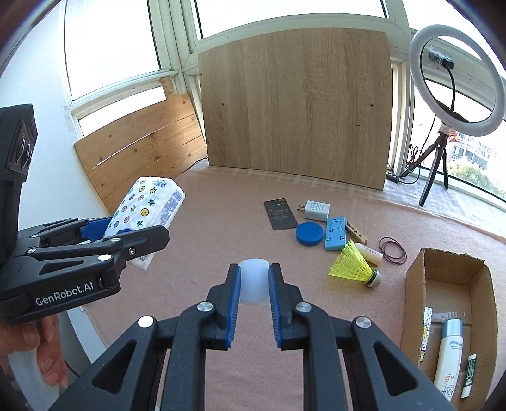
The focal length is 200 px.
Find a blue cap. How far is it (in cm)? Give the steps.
Position in the image: (308, 233)
Edge pixels: (295, 233), (323, 233)
Size in pixels = 323 - 295 = 28 px
True size ≈ 5.0 cm
Distance from the camera = focal length · true size / size in pixels = 200 · 5.0 / 28 = 35.7 cm
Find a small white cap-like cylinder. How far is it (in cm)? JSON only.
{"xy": [253, 268], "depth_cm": 12.3}
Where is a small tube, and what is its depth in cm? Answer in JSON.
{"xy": [371, 256], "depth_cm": 26.8}
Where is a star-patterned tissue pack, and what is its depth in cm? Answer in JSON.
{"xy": [151, 203], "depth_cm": 13.4}
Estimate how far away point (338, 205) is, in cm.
39.3
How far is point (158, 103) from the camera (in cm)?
50.1
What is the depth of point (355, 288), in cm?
24.9
